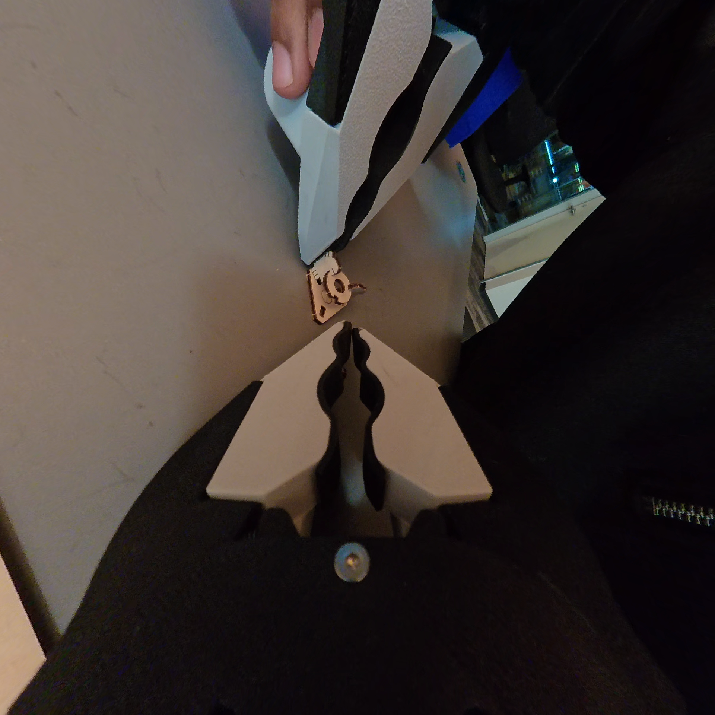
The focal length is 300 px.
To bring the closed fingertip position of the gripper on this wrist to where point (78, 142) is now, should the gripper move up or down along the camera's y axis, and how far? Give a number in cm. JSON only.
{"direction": "up", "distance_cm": 5.0}

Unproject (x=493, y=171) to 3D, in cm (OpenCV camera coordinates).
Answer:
(88.0, -120.4, 194.5)

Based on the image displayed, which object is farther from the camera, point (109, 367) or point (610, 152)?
point (610, 152)

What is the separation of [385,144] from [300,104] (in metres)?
0.04

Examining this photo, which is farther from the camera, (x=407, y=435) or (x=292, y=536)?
(x=407, y=435)

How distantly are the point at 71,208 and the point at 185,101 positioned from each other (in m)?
0.07

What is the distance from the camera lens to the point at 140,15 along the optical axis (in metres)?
0.11

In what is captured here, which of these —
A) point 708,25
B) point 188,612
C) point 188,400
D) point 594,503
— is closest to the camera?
point 188,612

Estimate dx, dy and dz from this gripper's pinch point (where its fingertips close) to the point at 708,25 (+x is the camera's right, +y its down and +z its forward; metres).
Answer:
(0.216, -0.190, 0.032)

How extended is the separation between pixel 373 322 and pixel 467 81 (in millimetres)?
119

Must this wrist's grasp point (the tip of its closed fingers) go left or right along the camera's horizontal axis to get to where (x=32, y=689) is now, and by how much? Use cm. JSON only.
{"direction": "left", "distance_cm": 4.4}

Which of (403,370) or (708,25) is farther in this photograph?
(708,25)

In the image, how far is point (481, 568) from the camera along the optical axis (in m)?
0.05

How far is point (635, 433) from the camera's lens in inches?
5.56

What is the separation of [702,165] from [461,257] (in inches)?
8.66

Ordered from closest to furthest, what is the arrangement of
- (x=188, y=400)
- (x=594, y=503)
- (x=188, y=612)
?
(x=188, y=612), (x=188, y=400), (x=594, y=503)

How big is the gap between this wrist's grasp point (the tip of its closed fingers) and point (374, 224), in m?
0.11

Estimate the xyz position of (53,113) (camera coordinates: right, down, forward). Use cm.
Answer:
(-8.8, -7.1, 8.7)

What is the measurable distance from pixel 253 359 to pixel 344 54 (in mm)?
99

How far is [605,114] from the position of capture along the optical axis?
0.23m

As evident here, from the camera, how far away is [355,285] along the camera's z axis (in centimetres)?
16.2

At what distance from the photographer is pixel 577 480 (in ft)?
0.52

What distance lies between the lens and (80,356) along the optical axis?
0.08 metres

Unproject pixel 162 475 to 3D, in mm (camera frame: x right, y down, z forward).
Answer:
(-44, 27, 68)

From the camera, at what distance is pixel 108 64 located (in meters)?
0.10

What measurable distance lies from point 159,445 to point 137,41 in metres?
0.14

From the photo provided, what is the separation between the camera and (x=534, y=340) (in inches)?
7.88
